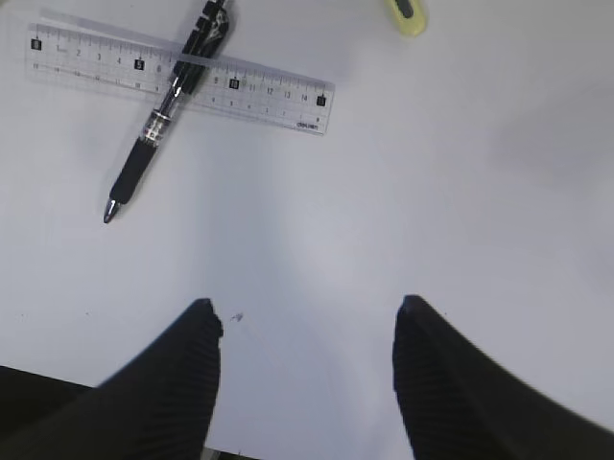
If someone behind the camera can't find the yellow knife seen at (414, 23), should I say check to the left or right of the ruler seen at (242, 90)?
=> right
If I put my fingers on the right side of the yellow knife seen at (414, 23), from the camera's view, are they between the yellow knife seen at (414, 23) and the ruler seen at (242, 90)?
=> no
